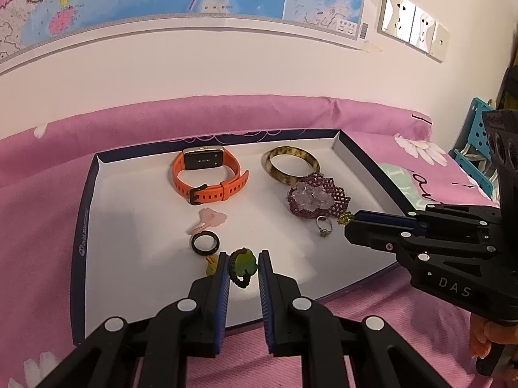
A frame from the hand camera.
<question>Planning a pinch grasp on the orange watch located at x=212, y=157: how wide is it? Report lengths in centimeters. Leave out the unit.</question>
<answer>6.7</answer>
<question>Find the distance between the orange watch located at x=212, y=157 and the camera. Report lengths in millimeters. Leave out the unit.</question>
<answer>239</answer>
